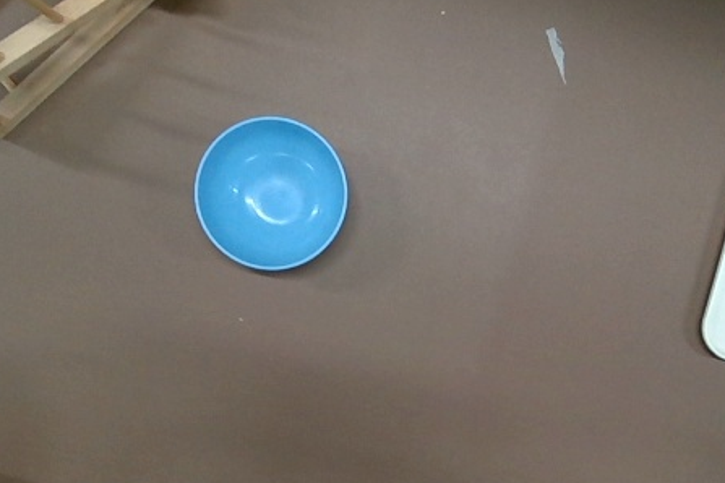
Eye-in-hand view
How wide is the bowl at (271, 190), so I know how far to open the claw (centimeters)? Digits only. 13.4
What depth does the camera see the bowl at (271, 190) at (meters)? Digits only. 0.587
